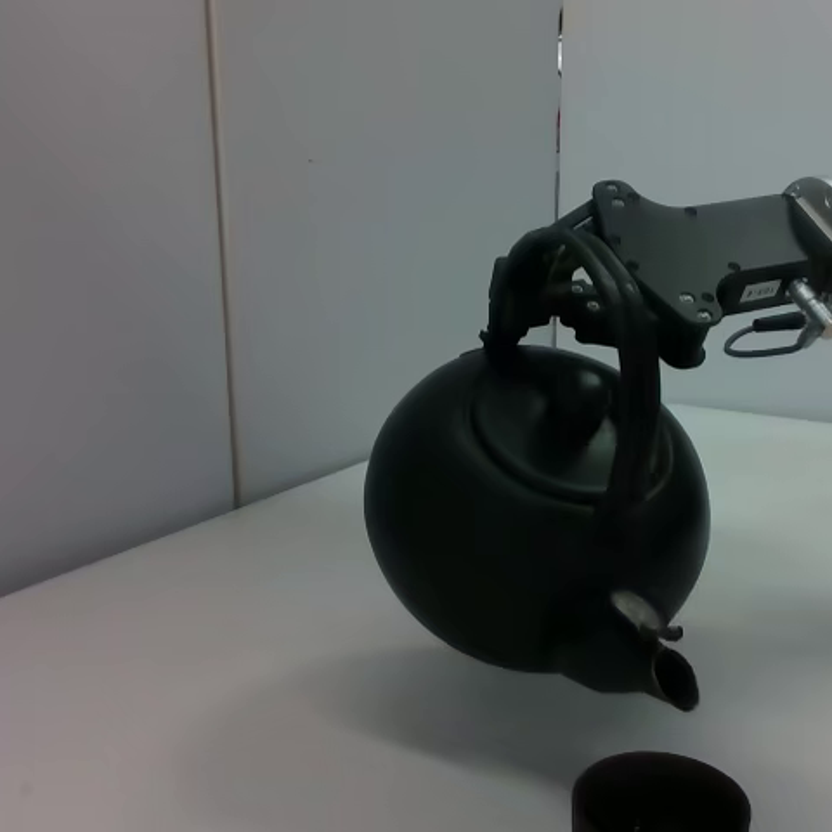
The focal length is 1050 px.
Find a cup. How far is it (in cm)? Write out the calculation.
Pixel: (659, 805)
Opposite edges: (572, 791), (742, 791)
Apparent size = 742 − 572 = 170 px
True size ≈ 4.7 cm
Depth = focal length × true size / apparent size = 1050 × 4.7 / 170 = 29.0 cm
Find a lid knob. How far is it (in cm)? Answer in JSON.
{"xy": [574, 396], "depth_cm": 33.9}
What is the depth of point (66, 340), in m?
0.529
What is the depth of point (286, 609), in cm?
50.3
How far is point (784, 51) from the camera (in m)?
0.830
